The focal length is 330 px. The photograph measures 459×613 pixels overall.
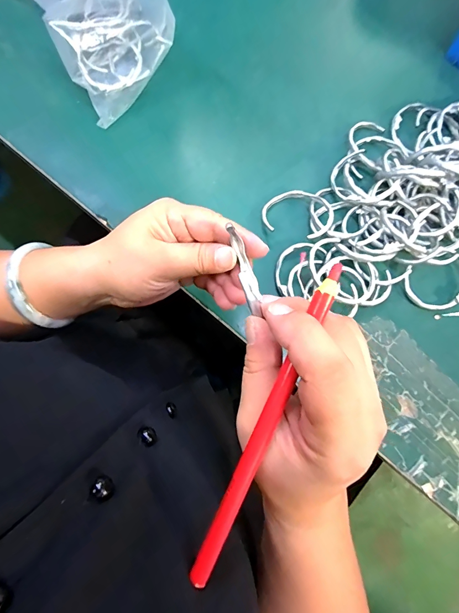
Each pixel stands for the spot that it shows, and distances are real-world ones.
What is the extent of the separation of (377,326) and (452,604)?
1.130 meters

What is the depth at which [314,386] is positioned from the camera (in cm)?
12.6

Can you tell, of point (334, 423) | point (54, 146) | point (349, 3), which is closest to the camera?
point (334, 423)

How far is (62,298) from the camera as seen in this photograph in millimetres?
240

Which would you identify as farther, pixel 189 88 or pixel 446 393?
pixel 189 88

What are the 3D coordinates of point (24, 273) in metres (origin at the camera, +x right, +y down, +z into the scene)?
(-0.145, -0.023, 0.235)

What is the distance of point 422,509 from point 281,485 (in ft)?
3.442

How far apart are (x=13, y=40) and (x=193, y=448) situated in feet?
1.543

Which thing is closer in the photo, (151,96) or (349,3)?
(151,96)

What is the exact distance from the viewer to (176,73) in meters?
0.344

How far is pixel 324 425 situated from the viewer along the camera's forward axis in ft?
0.422

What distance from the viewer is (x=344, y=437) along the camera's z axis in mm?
129

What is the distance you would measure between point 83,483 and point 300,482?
10.1 centimetres

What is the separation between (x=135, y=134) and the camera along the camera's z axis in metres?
0.346

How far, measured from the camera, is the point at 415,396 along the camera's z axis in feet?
0.973

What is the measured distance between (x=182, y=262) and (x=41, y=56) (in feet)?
1.056

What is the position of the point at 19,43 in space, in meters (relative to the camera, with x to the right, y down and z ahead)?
(-0.232, -0.291, 0.359)

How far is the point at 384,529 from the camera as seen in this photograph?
3.041ft

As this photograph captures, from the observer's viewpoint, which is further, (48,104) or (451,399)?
(48,104)

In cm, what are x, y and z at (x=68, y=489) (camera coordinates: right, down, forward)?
(-7.3, 8.3, 15.3)

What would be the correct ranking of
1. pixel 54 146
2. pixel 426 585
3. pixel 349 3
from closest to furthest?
1. pixel 54 146
2. pixel 349 3
3. pixel 426 585

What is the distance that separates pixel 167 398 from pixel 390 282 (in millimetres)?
225

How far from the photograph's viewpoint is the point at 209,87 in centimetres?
35.1
